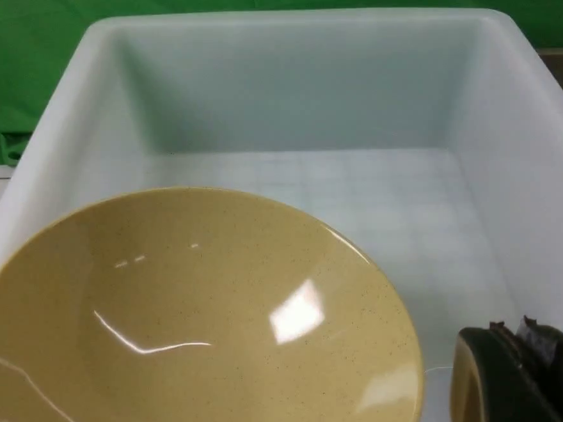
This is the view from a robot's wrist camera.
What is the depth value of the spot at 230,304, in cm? 37.6 centimeters from the camera.
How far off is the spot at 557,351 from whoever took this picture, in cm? It's 10.2 centimeters away.
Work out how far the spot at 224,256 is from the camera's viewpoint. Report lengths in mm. I'd estimate 381 millimeters.
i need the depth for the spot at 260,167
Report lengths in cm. Somewhere near 62.8 centimeters.
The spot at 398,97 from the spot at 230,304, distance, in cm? Looks like 33.5 centimeters.
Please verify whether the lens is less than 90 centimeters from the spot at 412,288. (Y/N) Y
